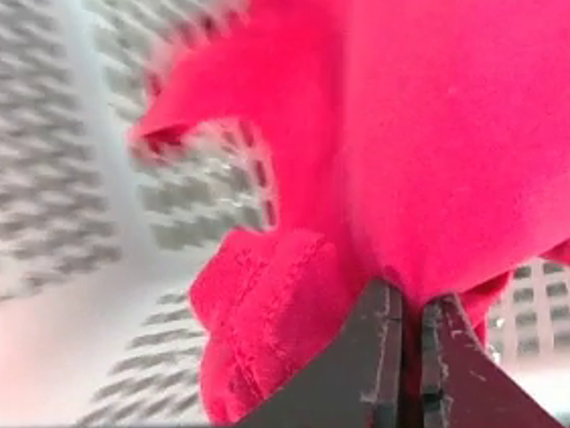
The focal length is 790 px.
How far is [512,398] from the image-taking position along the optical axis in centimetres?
8.6

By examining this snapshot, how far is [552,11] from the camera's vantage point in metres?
0.16

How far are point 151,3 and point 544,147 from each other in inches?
8.54

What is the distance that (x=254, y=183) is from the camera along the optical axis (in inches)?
12.92

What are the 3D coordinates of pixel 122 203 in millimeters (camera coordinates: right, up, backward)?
(-64, 4, -337)

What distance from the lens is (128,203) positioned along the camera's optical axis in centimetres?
33.9

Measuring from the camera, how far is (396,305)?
0.418 ft

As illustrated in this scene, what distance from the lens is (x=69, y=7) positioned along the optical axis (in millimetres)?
332

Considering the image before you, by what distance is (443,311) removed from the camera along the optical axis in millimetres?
123

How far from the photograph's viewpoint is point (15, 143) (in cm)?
30.6

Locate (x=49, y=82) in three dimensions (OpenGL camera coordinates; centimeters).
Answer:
(-8.9, 5.1, -32.4)

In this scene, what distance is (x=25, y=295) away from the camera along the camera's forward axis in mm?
287

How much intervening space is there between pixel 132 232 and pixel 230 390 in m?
0.21

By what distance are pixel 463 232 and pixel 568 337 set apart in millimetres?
94

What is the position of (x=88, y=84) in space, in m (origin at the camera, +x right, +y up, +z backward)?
(-0.077, 0.052, -0.335)

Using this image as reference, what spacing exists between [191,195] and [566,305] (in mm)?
167

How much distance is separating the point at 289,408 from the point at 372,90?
3.62 inches
